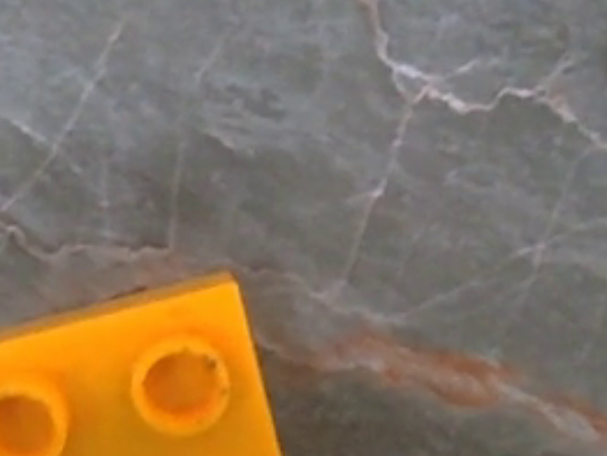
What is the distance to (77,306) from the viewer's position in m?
0.10

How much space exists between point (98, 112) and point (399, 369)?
4.3cm

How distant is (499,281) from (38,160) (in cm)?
5.1

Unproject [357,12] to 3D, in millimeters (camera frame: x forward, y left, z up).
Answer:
(97, -5, 22)

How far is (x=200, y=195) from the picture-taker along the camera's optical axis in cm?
9.6

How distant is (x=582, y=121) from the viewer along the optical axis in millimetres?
102

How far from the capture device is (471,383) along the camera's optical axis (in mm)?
103

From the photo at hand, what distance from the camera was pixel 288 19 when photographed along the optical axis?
96 millimetres

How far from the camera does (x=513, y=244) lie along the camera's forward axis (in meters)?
0.10

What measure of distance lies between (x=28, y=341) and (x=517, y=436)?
0.182ft

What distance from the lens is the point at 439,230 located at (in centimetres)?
10.1

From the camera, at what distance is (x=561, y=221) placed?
0.10 m

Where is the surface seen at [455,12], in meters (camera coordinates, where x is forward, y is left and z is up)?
(0.099, -0.015, 0.022)

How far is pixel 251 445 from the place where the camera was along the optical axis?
0.289ft

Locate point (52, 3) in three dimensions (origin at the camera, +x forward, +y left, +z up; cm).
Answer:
(9.2, 2.6, 2.3)

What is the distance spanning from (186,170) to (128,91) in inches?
0.40

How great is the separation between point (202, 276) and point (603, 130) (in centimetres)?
4.5
